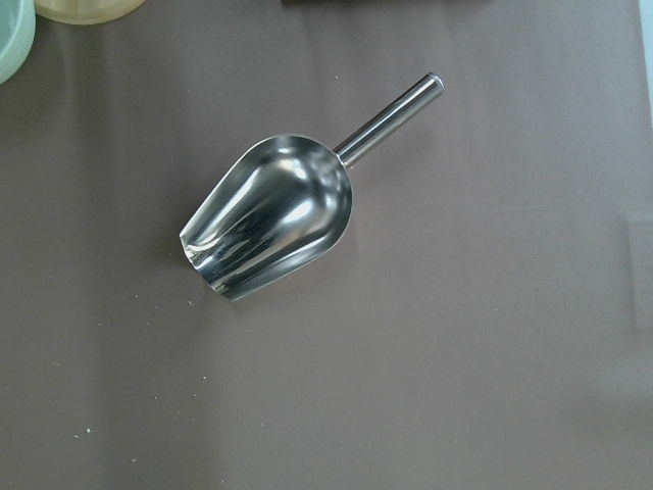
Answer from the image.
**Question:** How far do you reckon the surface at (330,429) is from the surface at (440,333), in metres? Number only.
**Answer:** 0.123

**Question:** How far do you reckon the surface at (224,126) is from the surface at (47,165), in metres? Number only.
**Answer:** 0.147

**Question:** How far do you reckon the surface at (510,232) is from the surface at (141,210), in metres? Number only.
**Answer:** 0.312

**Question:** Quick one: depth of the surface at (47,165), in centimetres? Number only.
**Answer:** 38.3

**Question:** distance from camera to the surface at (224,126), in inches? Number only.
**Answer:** 15.5

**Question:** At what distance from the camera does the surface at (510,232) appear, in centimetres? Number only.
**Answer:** 40.7

